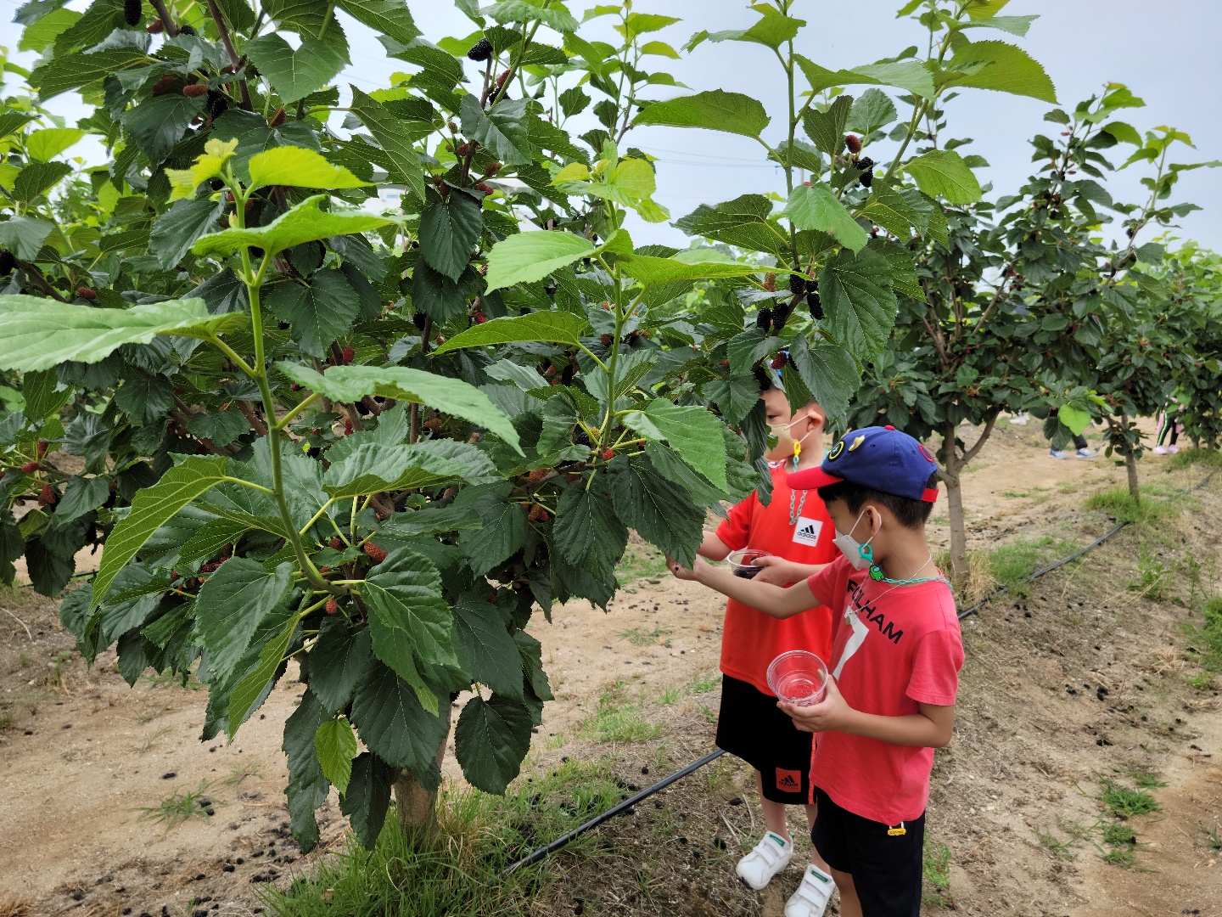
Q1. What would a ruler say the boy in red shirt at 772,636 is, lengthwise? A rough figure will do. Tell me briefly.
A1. Around 1.0 m, longest side.

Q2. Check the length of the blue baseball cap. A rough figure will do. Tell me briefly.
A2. I'd put the blue baseball cap at 0.2 m.

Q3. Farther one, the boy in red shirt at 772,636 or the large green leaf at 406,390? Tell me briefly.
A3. The more distant is the boy in red shirt.

